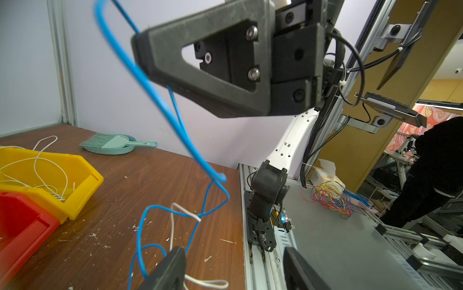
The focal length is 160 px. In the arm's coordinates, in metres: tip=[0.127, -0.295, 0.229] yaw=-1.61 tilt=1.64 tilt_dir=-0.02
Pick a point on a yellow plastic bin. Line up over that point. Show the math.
Yellow plastic bin: pixel (84, 177)
Going straight down, the gripper lands: below the picture
Gap right in the picture ~ -0.301 m
Gap up in the picture ~ 0.248 m
Picture right, in the arm's axes = (cos(yaw), sin(yaw)) = (cos(-1.61), sin(-1.61)) = (-0.039, -0.999)
Picture up, in the arm's axes = (-sin(yaw), cos(yaw)) = (0.999, -0.039)
Move = gap right * picture right + gap up * picture up = -0.301 * (-0.039, -0.999) + 0.248 * (0.999, -0.039) = (0.259, 0.291) m
Target = tip + move = (0.127, -0.295) + (0.259, 0.291) = (0.386, -0.004) m
Length of the move = sqrt(0.259**2 + 0.291**2) = 0.390 m
Already lined up (within 0.02 m)? 0.390 >= 0.02, so no
